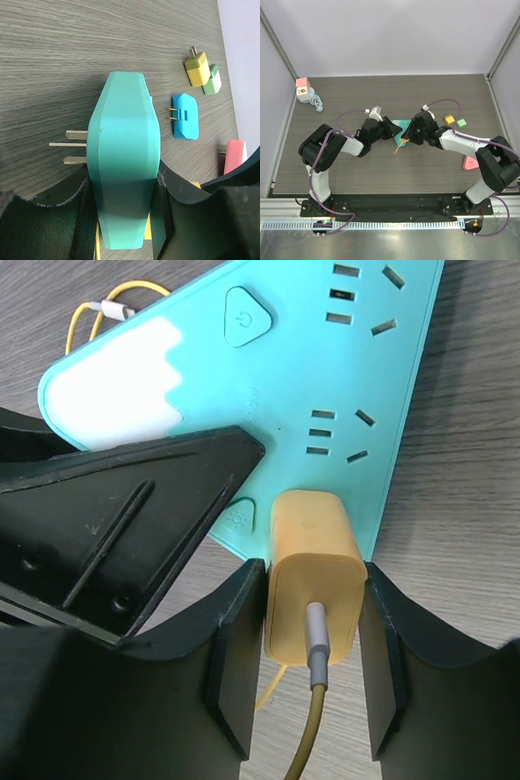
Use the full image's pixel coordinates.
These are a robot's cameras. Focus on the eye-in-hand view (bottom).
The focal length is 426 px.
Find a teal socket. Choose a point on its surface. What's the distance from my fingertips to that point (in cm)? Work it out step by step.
Where the fingertips would meet: at (312, 570), depth ≈ 14.9 cm
Teal socket: at (298, 357), depth ≈ 12.8 cm
Forward = object depth - fingertip depth = 12.8 - 14.9 = -2.1 cm
Right of the fingertips ≈ -0.4 cm
Down from the fingertips ≈ -6.7 cm
Total distance = √(forward² + right² + down²) = √((-2.1)² + (-0.4)² + (-6.7)²) = 7.0 cm
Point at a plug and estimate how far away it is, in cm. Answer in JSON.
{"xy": [311, 575], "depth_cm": 11.7}
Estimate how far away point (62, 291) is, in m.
0.263
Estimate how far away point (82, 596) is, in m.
0.140
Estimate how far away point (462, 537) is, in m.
0.170
